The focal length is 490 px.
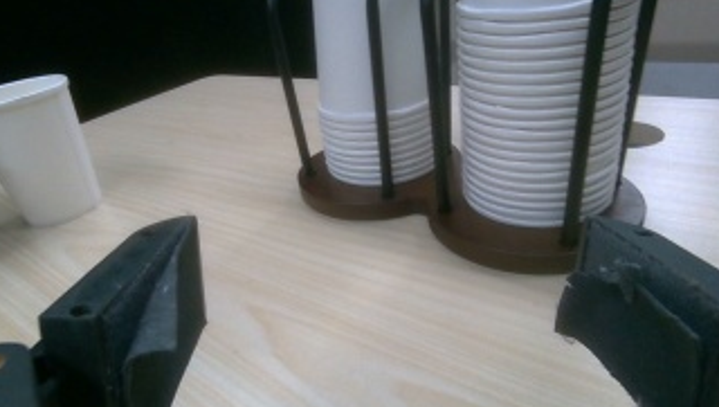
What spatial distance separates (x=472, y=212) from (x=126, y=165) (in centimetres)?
30.9

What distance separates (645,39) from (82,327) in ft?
0.812

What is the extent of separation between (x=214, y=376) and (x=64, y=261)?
0.158 m

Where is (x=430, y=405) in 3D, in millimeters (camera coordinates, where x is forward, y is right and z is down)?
(171, 25, 71)

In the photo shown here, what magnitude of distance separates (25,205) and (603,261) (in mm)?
362

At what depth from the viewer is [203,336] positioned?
0.217m

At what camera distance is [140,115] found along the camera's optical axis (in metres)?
0.548

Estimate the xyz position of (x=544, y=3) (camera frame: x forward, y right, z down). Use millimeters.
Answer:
(189, 71, -76)

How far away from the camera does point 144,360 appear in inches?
2.64

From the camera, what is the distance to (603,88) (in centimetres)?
20.5

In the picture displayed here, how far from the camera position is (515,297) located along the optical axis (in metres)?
0.213

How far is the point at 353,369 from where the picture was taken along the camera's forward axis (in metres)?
0.190

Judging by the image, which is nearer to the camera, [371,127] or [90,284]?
[90,284]

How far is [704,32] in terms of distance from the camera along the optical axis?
4.254 ft

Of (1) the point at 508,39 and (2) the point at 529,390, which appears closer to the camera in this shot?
(2) the point at 529,390

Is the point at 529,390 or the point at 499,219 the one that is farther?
the point at 499,219

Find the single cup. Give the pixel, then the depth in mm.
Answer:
[30,147], 306 mm

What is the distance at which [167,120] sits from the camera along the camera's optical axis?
0.521 meters
